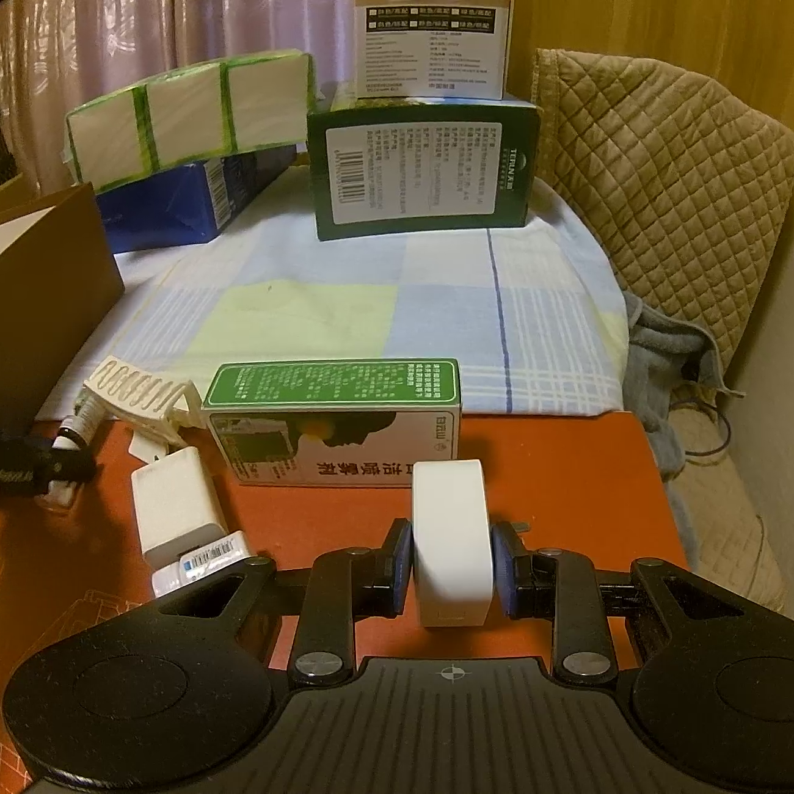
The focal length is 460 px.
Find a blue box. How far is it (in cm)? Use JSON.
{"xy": [183, 205], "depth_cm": 36.2}
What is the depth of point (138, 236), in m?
0.38
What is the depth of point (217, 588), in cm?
7.8
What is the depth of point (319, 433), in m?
0.19
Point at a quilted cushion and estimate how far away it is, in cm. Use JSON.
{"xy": [678, 178], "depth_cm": 49.7}
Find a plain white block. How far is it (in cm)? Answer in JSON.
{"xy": [451, 524], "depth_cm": 13.7}
